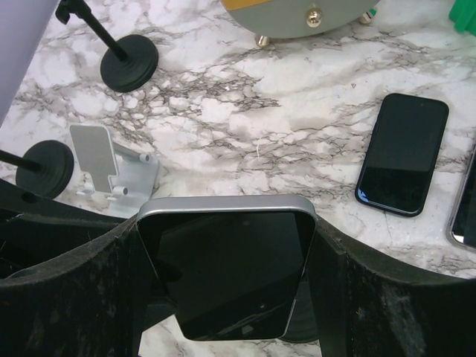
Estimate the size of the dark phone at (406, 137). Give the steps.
True span ≈ 15.2 cm
Opposite edges: (385, 211), (418, 96)
Apparent span = √((418 - 385)² + (211 - 96)²) = 120 px
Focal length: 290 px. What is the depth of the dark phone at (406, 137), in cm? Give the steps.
Depth = focal length × true span / apparent span = 290 × 15.2 / 120 = 36.7 cm
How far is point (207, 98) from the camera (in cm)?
46.1
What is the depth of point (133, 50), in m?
0.509
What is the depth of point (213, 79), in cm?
46.8
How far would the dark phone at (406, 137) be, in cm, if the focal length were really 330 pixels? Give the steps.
Depth = focal length × true span / apparent span = 330 × 15.2 / 120 = 41.8 cm
